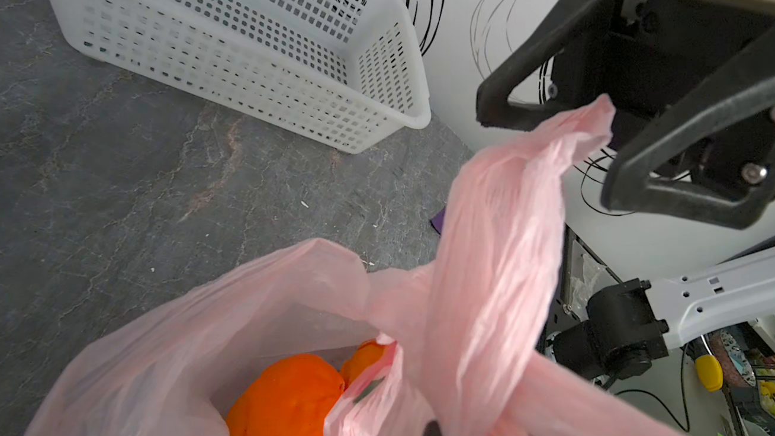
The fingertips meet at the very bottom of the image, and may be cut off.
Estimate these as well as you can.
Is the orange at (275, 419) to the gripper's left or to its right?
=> left
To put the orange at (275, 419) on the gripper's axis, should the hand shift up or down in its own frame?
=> down
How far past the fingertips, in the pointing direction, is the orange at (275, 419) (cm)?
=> 9.7
